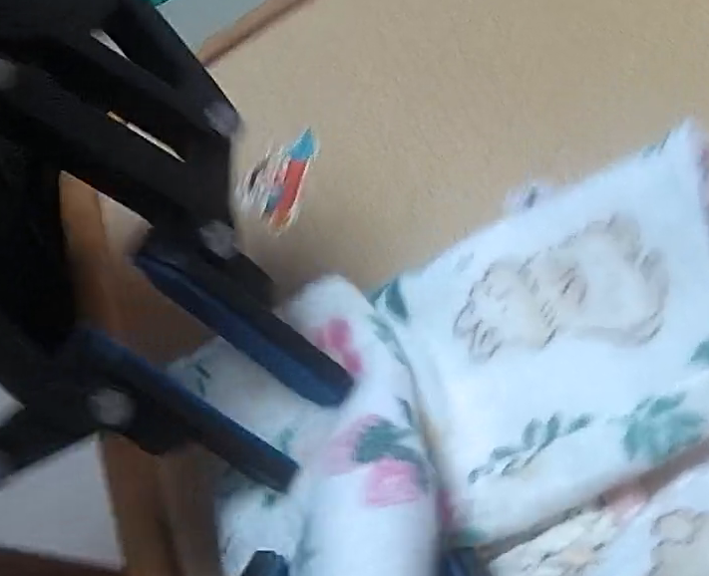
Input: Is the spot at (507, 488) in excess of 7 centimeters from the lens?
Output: Yes.
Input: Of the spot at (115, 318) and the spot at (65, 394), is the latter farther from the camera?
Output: No.
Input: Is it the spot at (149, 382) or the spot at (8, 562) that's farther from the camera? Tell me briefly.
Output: Farther: the spot at (8, 562)
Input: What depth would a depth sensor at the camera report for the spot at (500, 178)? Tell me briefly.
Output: 23.2 centimeters or so.
